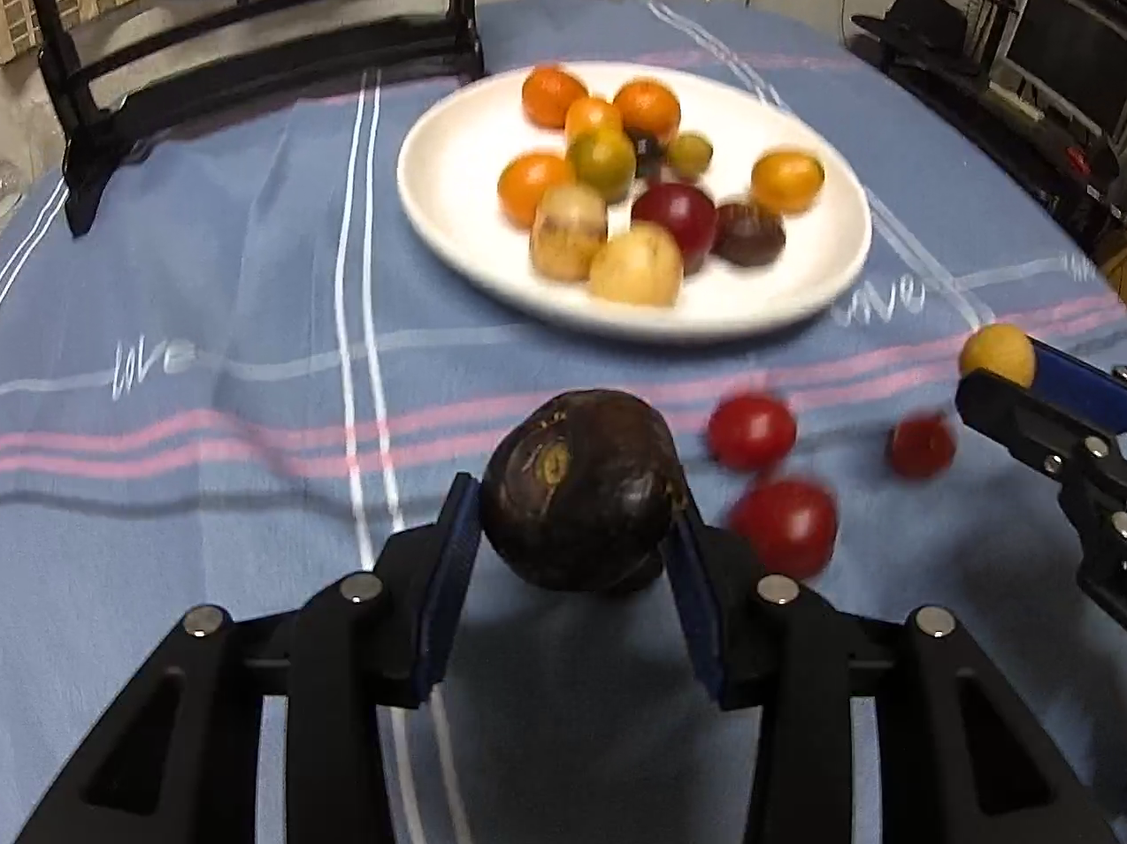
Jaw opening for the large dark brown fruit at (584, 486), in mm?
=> Roughly 41 mm.
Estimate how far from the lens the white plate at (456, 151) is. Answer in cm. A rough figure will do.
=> Roughly 30 cm.
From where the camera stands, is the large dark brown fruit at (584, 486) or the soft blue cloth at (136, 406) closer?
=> The large dark brown fruit.
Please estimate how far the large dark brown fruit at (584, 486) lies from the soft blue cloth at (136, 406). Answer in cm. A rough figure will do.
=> Roughly 22 cm.
